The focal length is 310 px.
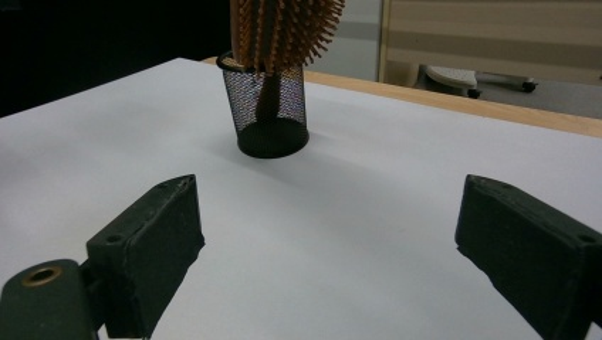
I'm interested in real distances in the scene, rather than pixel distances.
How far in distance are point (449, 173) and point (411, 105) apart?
15.0 centimetres

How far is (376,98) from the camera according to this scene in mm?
437

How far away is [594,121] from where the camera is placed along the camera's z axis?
378mm

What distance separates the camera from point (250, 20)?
0.217 m

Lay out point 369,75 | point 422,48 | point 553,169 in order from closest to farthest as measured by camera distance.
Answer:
point 553,169
point 422,48
point 369,75

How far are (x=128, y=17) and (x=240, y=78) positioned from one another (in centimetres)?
99.3

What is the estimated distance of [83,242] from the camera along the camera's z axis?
25.0 centimetres

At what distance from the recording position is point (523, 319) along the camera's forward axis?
0.179 metres

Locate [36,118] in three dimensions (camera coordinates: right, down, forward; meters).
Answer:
(-0.402, -0.078, 0.466)

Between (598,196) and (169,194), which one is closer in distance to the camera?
(169,194)

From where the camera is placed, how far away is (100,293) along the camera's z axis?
63 mm

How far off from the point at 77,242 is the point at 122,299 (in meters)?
0.239

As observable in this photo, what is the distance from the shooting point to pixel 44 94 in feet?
2.912

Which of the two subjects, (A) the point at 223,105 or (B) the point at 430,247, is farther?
(A) the point at 223,105

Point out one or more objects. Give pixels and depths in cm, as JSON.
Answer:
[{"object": "cup", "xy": [270, 109], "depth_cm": 30.6}, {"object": "hairbrush", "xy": [284, 27], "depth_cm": 21.8}]

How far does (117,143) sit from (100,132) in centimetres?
5.1

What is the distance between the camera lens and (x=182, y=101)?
0.480 meters

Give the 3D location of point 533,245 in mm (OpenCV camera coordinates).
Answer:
(53, 17, 70)
